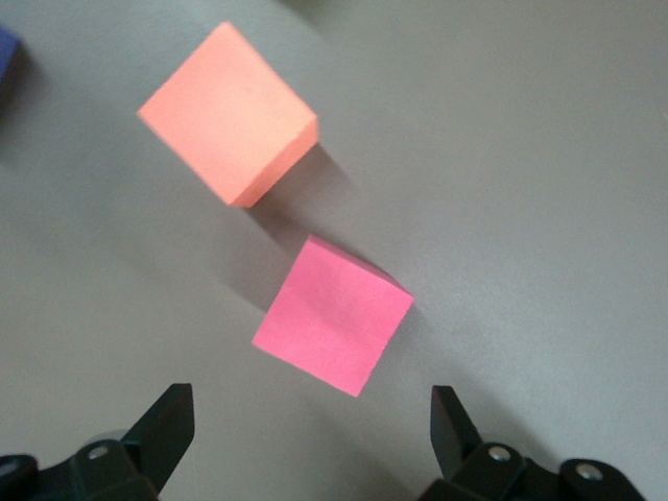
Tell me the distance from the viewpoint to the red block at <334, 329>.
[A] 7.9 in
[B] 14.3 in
A
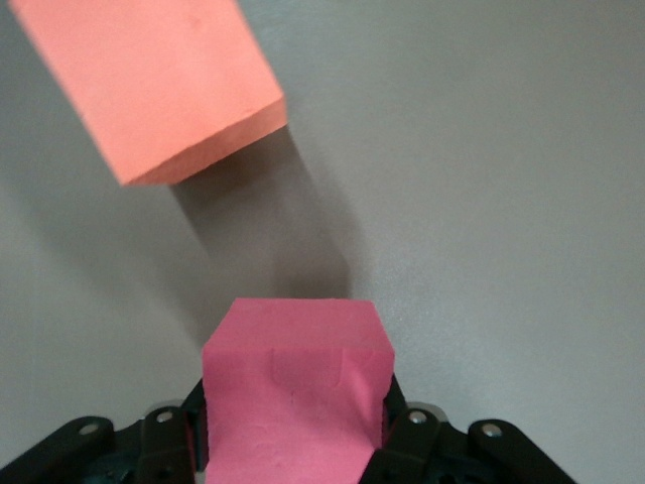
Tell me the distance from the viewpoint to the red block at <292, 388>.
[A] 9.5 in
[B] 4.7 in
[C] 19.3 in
B
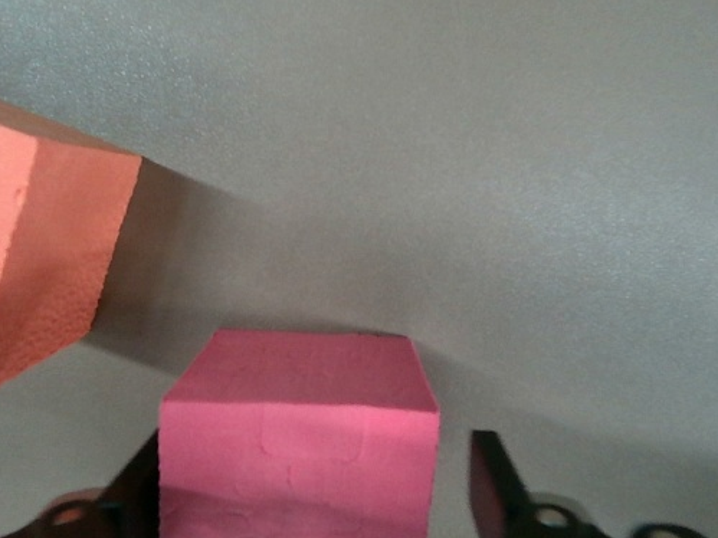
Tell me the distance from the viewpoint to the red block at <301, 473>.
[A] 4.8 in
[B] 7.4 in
A
